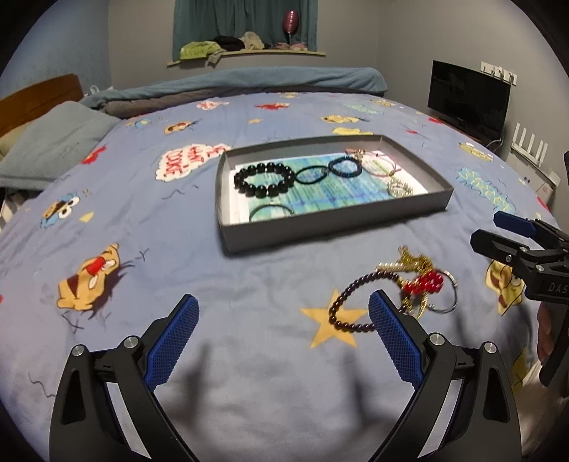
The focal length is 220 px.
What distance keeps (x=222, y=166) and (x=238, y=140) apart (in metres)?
0.170

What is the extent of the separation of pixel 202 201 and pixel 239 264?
12.3cm

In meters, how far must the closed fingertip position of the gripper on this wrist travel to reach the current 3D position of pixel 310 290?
0.051

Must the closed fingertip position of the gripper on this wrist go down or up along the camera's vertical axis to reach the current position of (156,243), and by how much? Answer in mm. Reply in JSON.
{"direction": "up", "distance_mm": 25}

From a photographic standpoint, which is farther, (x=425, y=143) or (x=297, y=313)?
(x=425, y=143)

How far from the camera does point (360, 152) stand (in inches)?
14.03

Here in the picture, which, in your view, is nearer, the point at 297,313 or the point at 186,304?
the point at 186,304

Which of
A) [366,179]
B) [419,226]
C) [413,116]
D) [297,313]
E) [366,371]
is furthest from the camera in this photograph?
[413,116]

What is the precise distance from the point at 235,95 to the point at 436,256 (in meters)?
1.139

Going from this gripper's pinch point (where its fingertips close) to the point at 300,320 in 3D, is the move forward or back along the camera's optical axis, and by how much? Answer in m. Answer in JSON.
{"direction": "forward", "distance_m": 0.026}

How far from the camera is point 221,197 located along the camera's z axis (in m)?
0.249

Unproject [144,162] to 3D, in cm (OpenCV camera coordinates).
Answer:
(-30.1, -15.6, 38.2)

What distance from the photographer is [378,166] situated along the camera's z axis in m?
0.333

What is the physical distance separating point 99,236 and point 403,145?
0.608 meters

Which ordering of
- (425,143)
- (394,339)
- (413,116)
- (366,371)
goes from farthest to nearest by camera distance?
1. (413,116)
2. (425,143)
3. (366,371)
4. (394,339)

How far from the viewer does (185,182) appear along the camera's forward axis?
0.312m

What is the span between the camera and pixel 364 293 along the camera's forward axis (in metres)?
0.171

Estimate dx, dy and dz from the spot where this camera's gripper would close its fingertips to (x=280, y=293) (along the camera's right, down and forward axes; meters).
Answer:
(-0.003, 0.013, 0.044)

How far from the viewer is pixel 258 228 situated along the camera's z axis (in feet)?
0.646

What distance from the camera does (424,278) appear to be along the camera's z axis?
16.1cm

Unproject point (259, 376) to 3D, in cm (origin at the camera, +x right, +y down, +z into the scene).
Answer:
(-1.7, 9.5, 12.5)

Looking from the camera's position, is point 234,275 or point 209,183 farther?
point 209,183

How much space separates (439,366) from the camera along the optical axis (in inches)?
1.94

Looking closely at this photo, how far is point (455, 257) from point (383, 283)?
0.331 ft

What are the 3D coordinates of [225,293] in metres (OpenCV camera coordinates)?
(-0.049, 0.049, 0.172)

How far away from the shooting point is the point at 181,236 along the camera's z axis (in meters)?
0.227

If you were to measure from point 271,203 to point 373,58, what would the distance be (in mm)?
2752
